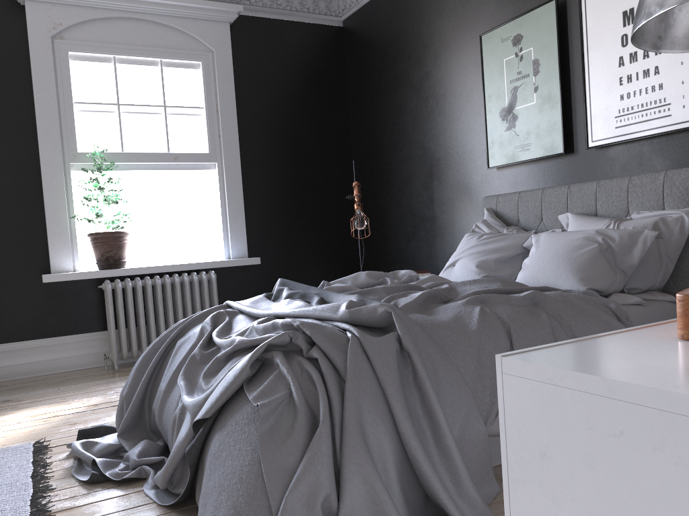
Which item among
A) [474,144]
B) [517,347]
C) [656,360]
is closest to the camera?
[656,360]

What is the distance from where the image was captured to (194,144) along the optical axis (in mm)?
5964

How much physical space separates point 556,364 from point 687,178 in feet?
10.5

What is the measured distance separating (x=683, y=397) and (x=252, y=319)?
2685 mm

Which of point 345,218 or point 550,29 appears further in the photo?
point 345,218

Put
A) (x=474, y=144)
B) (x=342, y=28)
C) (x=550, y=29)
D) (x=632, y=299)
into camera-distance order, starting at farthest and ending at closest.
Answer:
1. (x=342, y=28)
2. (x=474, y=144)
3. (x=550, y=29)
4. (x=632, y=299)

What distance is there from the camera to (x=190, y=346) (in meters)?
2.95

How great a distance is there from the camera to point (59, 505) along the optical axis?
8.24ft

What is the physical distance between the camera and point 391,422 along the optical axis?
2.07 m

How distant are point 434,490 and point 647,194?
2.44 m

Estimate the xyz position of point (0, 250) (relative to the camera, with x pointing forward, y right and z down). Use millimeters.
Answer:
(5259, -3034, -167)

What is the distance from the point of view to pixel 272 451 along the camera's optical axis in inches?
76.3

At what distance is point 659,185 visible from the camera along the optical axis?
344 centimetres

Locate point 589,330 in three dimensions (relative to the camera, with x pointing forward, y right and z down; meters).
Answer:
(2.74, 1.13, 0.28)

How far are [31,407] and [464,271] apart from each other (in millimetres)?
3192

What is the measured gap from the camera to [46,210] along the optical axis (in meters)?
5.30

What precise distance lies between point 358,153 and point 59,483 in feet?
15.9

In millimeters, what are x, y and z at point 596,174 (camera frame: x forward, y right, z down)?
(4002, 1690, -642)

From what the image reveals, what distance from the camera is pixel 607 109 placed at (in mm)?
3831

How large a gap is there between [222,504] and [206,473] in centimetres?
21

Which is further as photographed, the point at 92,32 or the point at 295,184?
the point at 295,184

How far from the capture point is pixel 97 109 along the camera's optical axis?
5.54 meters

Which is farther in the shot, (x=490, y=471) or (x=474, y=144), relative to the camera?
(x=474, y=144)
